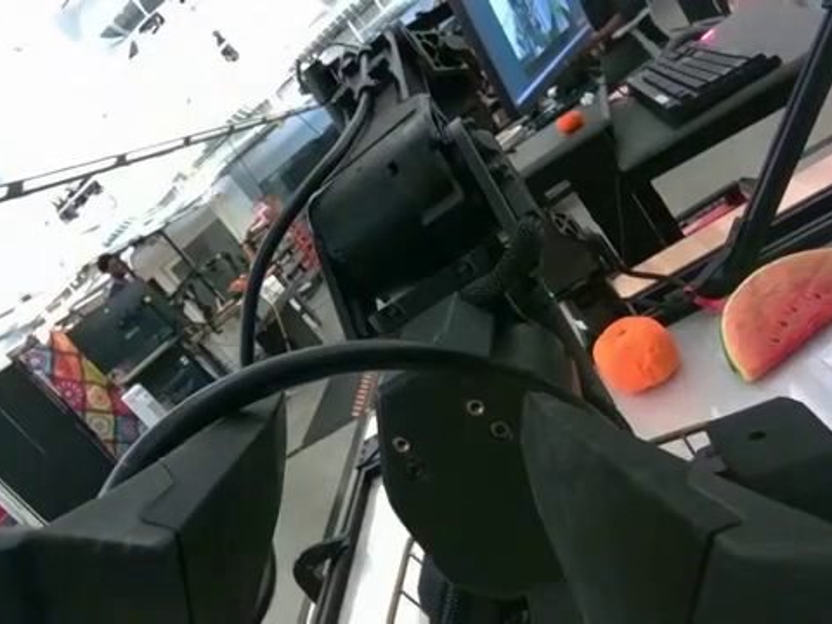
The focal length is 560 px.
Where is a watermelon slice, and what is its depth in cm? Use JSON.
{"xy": [806, 288], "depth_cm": 40.7}
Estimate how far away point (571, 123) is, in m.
1.033
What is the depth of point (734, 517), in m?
0.060
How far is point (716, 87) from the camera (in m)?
0.902
